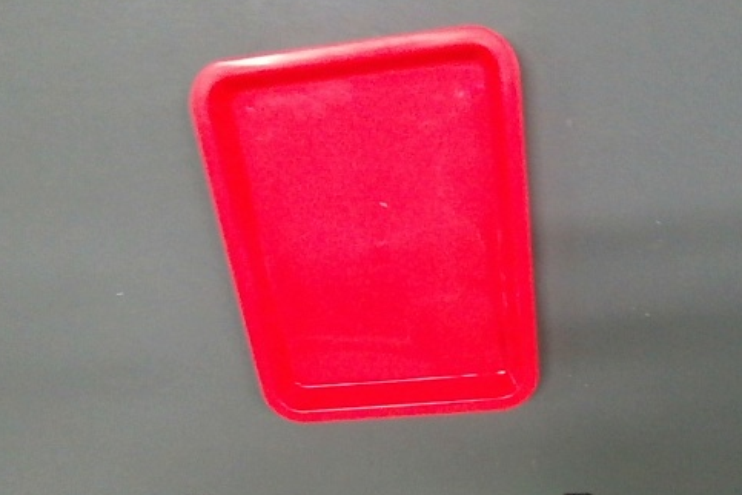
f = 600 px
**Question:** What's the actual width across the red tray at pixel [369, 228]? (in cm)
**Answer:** Approximately 26.8 cm

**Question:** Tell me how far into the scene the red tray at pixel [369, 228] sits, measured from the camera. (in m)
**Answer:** Approximately 0.533 m

